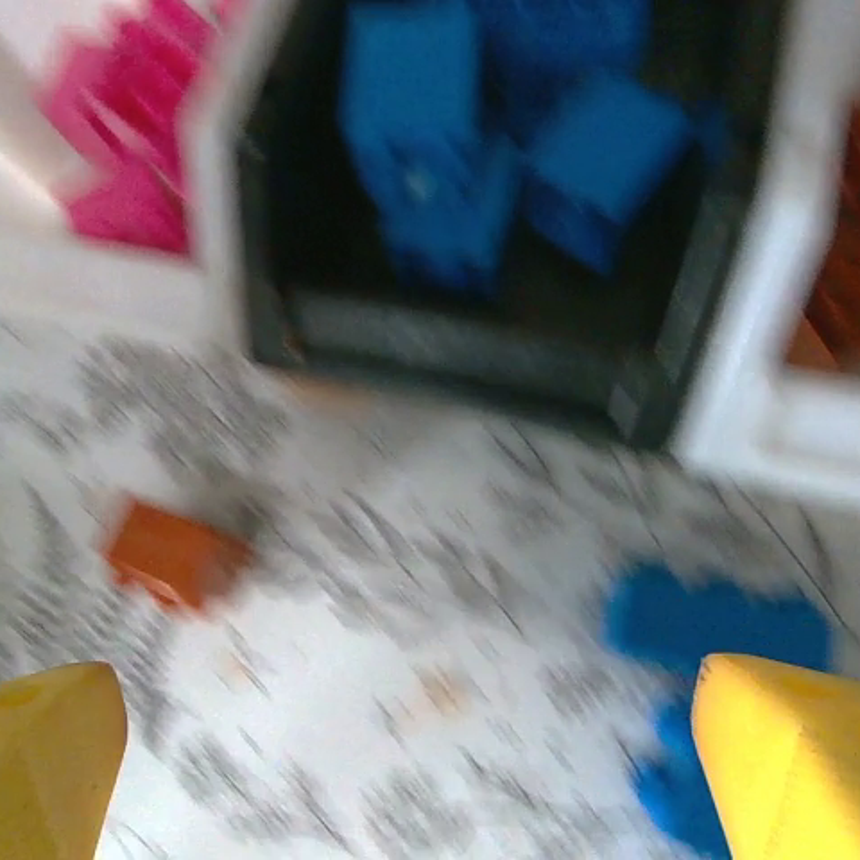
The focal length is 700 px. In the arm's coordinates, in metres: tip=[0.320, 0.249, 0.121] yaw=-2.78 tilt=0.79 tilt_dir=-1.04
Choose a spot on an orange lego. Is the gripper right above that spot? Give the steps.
Orange lego: at (187, 563)
Going straight down, the gripper lands at: (475, 681)
Offset right in the image ≈ -0.072 m
Offset up in the image ≈ 0.032 m
Image right, in the arm's axes = (cos(yaw), sin(yaw)) = (cos(-2.78), sin(-2.78)) = (-0.935, -0.354)
Image up, in the arm's axes = (-sin(yaw), cos(yaw)) = (0.354, -0.935)
Move = offset right × image right + offset up × image up = -0.072 × (-0.935, -0.354) + 0.032 × (0.354, -0.935) = (0.079, -0.004) m
Target = tip + move = (0.320, 0.249) + (0.079, -0.004) = (0.399, 0.245) m
Length of the move = √(0.079² + (-0.004)²) = 0.079 m
Lined up (within 0.02 m)? 0.079 ≥ 0.02, so no
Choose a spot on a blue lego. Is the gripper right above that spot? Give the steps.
Blue lego: at (617, 138)
Going straight down, the gripper lands at: (475, 681)
Offset right in the image ≈ 0.051 m
Offset up in the image ≈ 0.144 m
Image right, in the arm's axes = (cos(yaw), sin(yaw)) = (cos(-2.78), sin(-2.78)) = (-0.935, -0.354)
Image up, in the arm's axes = (-sin(yaw), cos(yaw)) = (0.354, -0.935)
Move = offset right × image right + offset up × image up = 0.051 × (-0.935, -0.354) + 0.144 × (0.354, -0.935) = (0.003, -0.153) m
Target = tip + move = (0.320, 0.249) + (0.003, -0.153) = (0.323, 0.096) m
Length of the move = √(0.003² + (-0.153)²) = 0.153 m
Lined up (within 0.02 m)? 0.153 ≥ 0.02, so no
